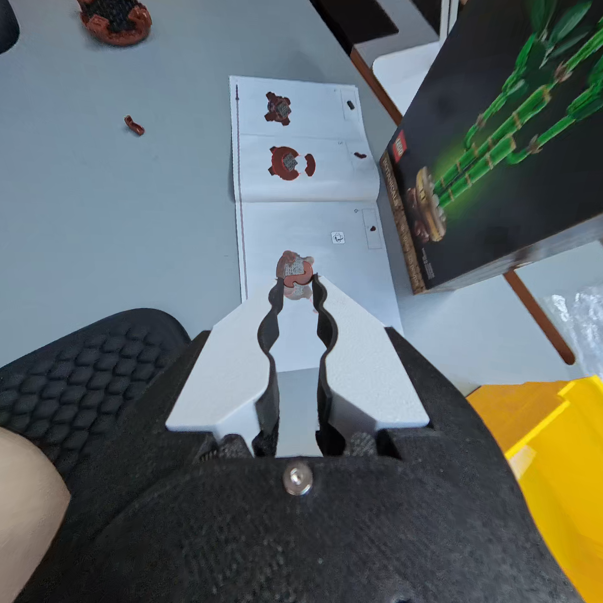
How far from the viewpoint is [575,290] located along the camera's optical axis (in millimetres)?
336

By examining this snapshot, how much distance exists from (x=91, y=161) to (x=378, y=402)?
380mm

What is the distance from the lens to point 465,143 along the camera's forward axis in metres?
0.203

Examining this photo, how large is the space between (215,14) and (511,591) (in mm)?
573

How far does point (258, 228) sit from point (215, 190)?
0.068 metres

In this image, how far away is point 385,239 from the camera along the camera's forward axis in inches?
12.36

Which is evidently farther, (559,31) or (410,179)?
(410,179)

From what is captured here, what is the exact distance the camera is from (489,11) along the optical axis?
172 millimetres

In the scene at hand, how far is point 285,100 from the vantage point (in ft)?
1.119

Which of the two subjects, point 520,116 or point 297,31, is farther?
point 297,31

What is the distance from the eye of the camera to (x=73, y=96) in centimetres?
29.7

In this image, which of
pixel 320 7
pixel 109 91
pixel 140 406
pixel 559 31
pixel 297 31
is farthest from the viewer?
pixel 320 7

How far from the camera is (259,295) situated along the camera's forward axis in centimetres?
11.5

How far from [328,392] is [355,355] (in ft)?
0.057

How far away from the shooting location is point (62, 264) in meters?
0.253

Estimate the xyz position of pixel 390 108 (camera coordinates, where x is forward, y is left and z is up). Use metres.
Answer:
(0.371, -0.130, 0.284)

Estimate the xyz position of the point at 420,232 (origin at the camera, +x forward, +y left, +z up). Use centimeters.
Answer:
(27.3, -12.9, 7.4)

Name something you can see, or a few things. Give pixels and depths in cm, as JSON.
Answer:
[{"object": "open instruction booklet", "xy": [303, 182], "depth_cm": 29.8}, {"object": "grey table", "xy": [97, 195], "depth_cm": 27.4}]
